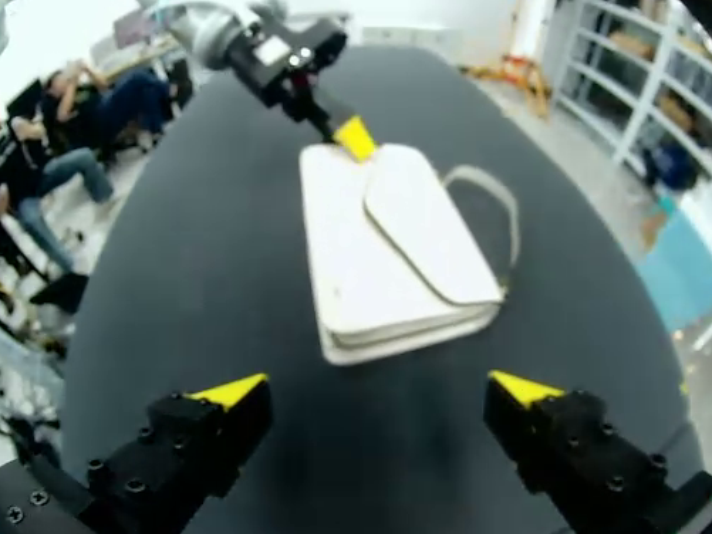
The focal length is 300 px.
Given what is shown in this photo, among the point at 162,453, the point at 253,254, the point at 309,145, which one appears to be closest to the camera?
the point at 162,453

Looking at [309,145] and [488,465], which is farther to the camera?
[309,145]

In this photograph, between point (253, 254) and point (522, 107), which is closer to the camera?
point (253, 254)

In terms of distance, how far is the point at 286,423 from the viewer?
0.638 feet

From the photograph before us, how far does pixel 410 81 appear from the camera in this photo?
589 mm

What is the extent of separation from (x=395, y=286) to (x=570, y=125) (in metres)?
3.298

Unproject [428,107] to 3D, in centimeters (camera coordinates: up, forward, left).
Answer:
(29.9, 49.8, -13.1)

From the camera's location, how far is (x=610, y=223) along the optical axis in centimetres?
142.9

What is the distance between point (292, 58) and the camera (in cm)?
23.5

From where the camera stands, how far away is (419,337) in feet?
0.695

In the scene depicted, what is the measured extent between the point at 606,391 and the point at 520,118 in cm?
273.9

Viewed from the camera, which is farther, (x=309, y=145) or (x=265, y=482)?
(x=309, y=145)

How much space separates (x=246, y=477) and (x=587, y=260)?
0.406m

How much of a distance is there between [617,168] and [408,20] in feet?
7.595

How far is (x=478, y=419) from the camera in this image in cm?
19.3

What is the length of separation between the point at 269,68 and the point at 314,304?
0.748ft

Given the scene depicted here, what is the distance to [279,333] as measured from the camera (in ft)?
0.781

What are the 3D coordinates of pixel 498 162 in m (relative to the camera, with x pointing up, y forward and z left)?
(0.155, 0.393, -0.207)

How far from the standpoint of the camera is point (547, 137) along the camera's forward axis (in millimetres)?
2007

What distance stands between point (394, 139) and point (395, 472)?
0.411 m

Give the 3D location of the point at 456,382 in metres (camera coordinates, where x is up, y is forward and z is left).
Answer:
(-0.090, 0.212, -0.077)

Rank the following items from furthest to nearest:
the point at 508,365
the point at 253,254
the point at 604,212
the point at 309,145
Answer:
the point at 604,212
the point at 309,145
the point at 253,254
the point at 508,365

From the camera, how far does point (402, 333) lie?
19.4 cm
